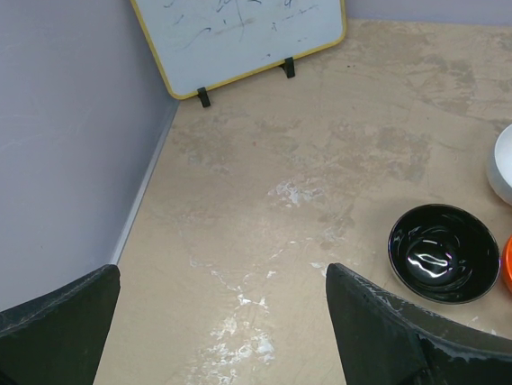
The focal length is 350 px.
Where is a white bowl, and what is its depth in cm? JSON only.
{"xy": [505, 165], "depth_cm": 42.4}
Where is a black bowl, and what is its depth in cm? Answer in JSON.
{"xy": [444, 251], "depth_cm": 41.1}
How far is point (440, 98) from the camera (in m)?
0.512
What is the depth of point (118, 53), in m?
0.483
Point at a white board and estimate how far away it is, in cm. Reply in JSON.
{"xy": [211, 41], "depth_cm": 52.1}
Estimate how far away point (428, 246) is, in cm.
41.5
